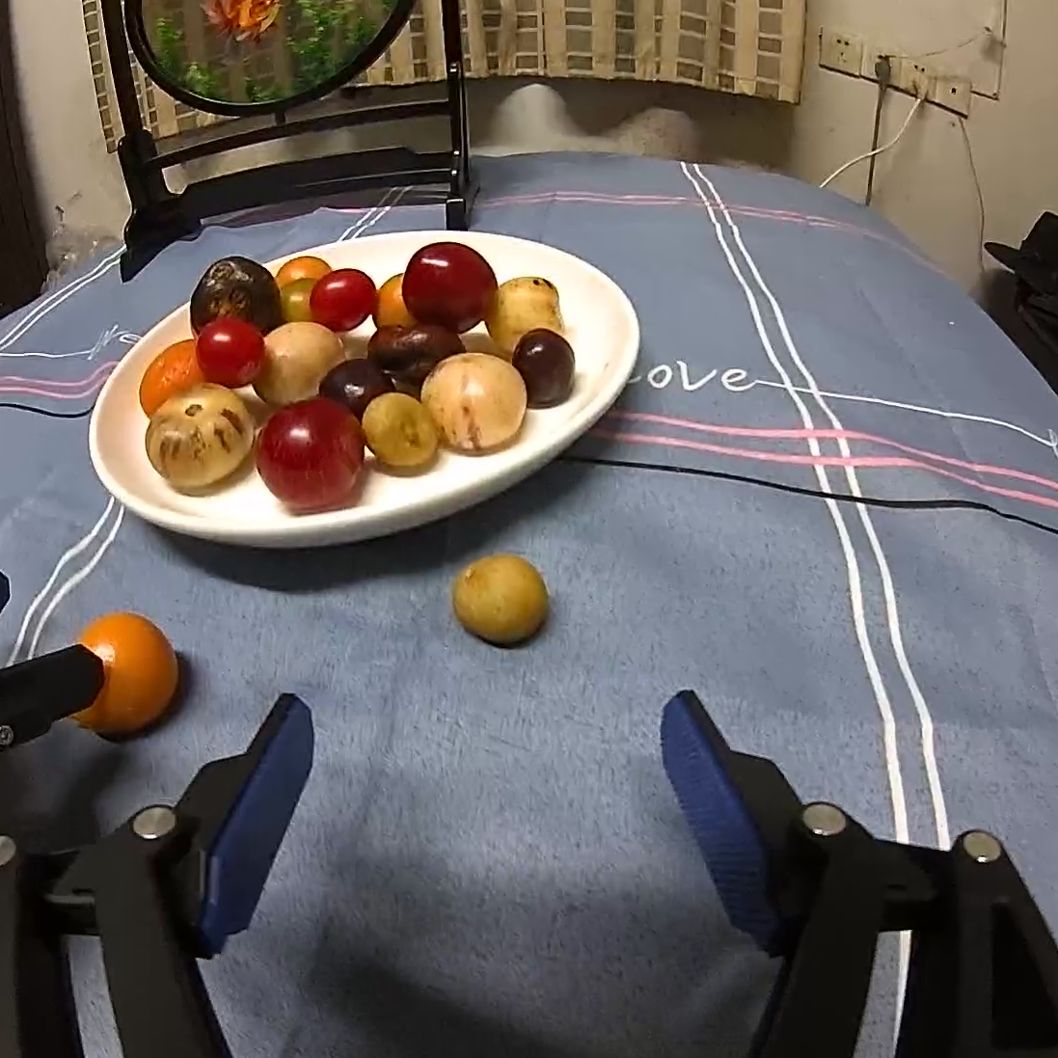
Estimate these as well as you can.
Question: Quick check: width of the small yellow fruit? I need it in cm. Answer in a sentence.
Answer: The small yellow fruit is roughly 2.8 cm across.

